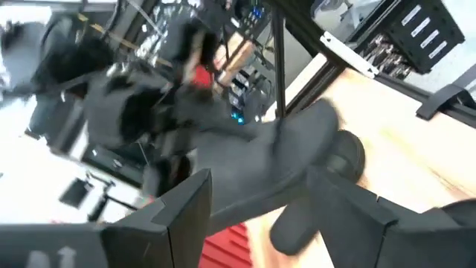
Q1. Move the end effector until it points at the black slide near x=294, y=228 — how far in each direction, sideways and vertical (centimetres)? Answer in a sentence.
A1. Move the gripper 8.8 cm to the right and 24.8 cm down.

Q2. From the tips of the fingers, how far forward along the approach axis is the black slide near x=294, y=228 (centimetres)? Tell me briefly.
A2. Still 25.5 cm.

